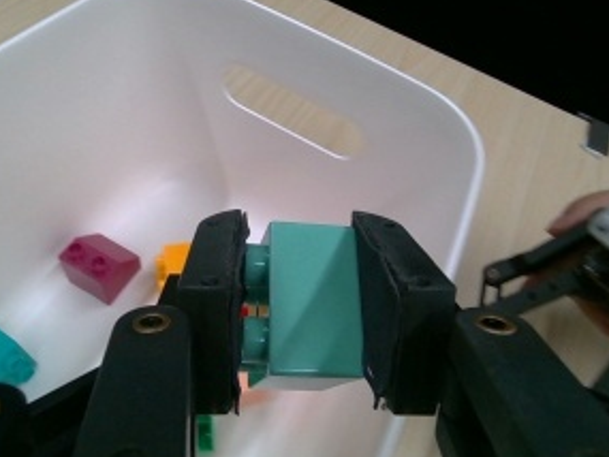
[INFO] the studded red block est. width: 4.0 centimetres
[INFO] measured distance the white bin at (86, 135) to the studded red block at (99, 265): 7.1 centimetres
